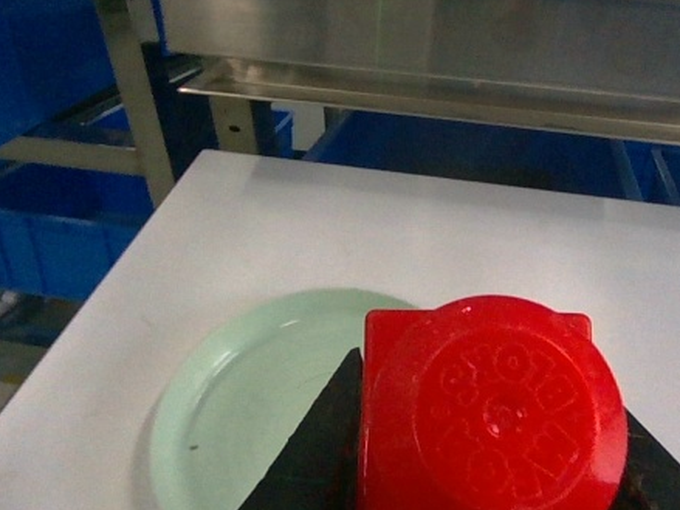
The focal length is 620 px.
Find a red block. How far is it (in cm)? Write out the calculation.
Location: (494, 436)
Edges: (362, 424), (626, 439)
Span in pixels = sqrt((626 - 362)**2 + (439 - 424)**2) = 264 px
Real span ~ 3.0 cm
Distance from the camera = focal length * real span / span in pixels = 620 * 3.0 / 264 = 7.0 cm
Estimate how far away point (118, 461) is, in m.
0.34
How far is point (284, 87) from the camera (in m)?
0.49
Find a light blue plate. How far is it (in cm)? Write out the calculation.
Location: (240, 396)
Edges: (156, 498), (337, 290)
Span in pixels = sqrt((337 - 156)**2 + (498 - 290)**2) = 276 px
Real span ~ 15.9 cm
Distance from the camera = focal length * real span / span in pixels = 620 * 15.9 / 276 = 35.7 cm
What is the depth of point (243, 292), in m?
0.43
